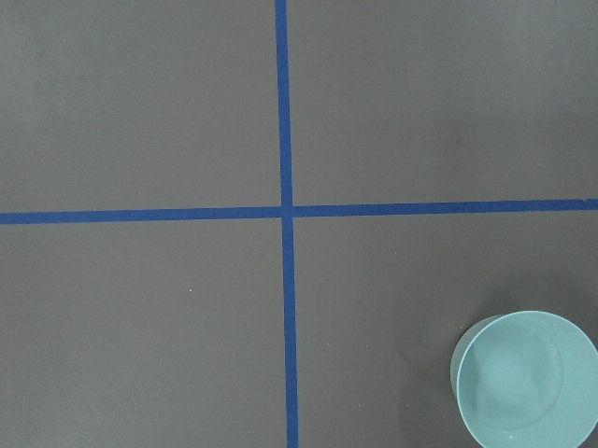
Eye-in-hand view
<question>How far off is point (277,365) from whoever took this picture? (in cm) Just the number.</question>
<answer>38.4</answer>
<question>How far off is point (516,67) from whoever took this picture? (in cm) Just the number.</question>
<answer>39.4</answer>
<question>How far off is point (174,66) from whoever took this picture? (in cm) Just the number.</question>
<answer>38.8</answer>
<question>How far off is point (212,301) from whoever took this picture? (in cm) Just the number.</question>
<answer>38.4</answer>
<question>How far off is point (485,217) from whoever took this picture? (in cm) Just the number.</question>
<answer>39.1</answer>
